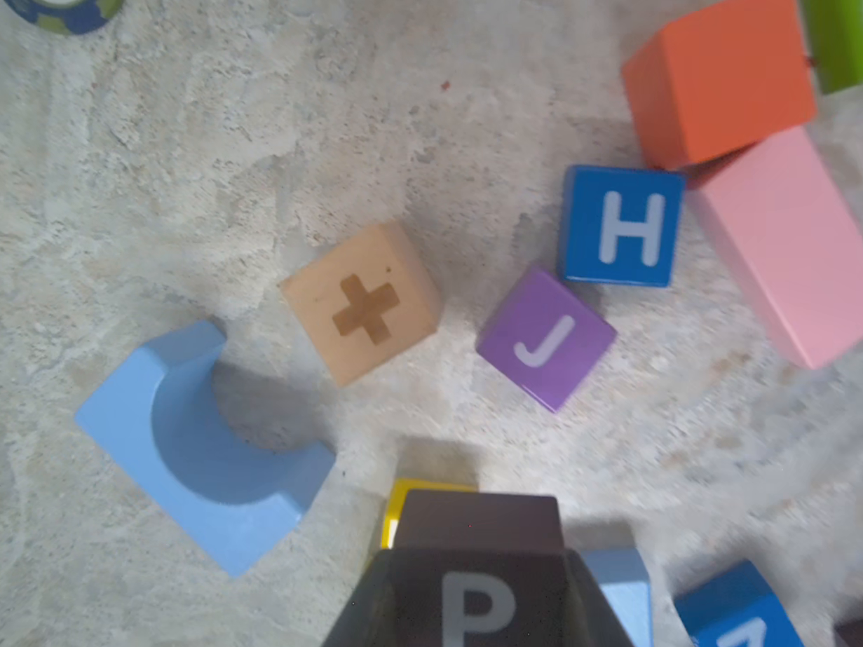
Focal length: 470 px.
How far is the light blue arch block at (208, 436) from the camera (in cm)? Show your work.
Actual size: about 5.9 cm
Opposite edges: (128, 357), (296, 524)
Size in the image = sqrt((296 - 128)^2 + (524 - 357)^2) = 237 px
Depth = focal length * actual size / size in the image = 470 * 5.9 / 237 = 11.7 cm
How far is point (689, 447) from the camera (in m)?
0.150
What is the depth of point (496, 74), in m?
0.132
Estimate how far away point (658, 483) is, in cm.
15.3
